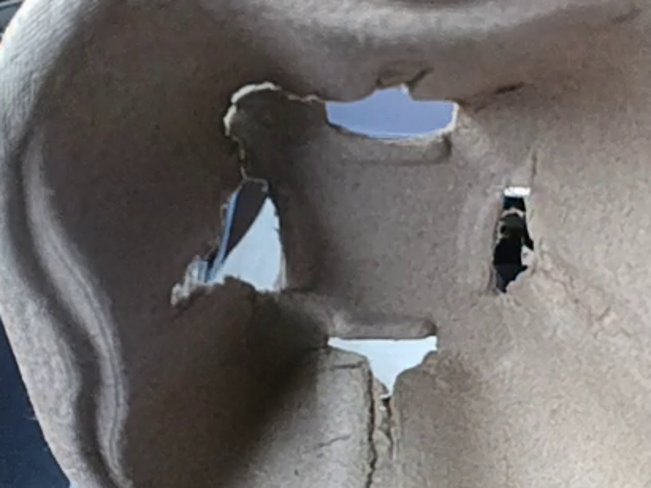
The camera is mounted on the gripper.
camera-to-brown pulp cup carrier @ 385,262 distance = 3.8 inches
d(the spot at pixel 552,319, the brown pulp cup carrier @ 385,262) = 1.2 inches
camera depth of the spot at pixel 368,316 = 3.9 inches
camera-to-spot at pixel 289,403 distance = 3.8 inches
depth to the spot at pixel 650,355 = 2.7 inches
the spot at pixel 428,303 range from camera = 3.8 inches
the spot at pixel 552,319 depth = 3.4 inches
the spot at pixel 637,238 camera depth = 2.8 inches
